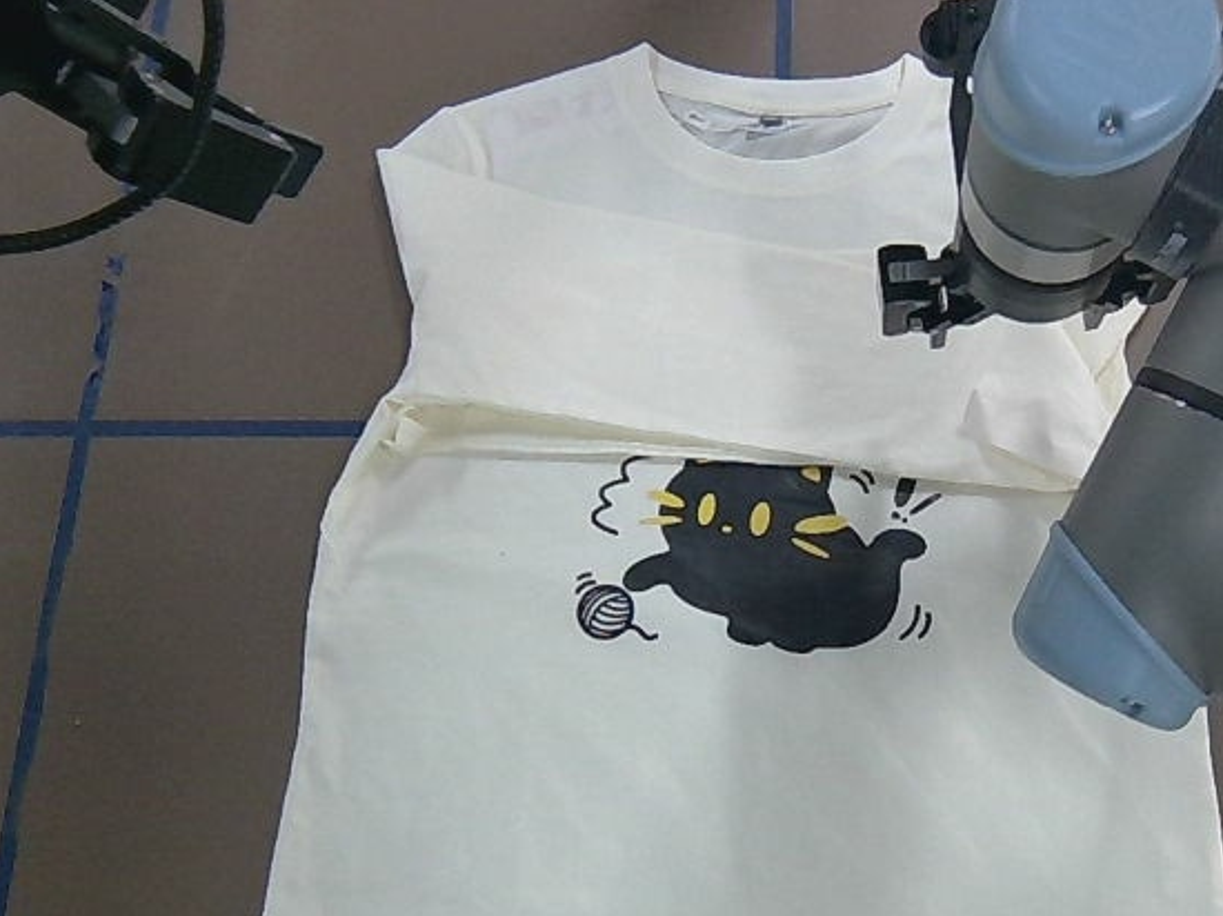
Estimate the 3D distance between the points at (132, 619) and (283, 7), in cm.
41.8
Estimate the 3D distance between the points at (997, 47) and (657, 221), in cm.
46.7
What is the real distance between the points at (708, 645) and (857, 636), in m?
0.08
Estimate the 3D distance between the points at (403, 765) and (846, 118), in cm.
48.1
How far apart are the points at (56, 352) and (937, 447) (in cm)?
51.5
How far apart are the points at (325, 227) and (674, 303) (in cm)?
22.0
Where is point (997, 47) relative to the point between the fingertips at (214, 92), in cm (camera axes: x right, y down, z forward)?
26.9, -0.1, -4.0
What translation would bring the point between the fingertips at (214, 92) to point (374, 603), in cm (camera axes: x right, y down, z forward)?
-3.3, 17.6, 31.1
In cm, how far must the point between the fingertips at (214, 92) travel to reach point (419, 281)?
36.5
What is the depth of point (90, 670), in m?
0.84
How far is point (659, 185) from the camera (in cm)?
95.2
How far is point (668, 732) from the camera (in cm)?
83.1
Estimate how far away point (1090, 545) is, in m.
0.54
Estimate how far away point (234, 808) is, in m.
0.82
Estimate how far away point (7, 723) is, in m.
0.83
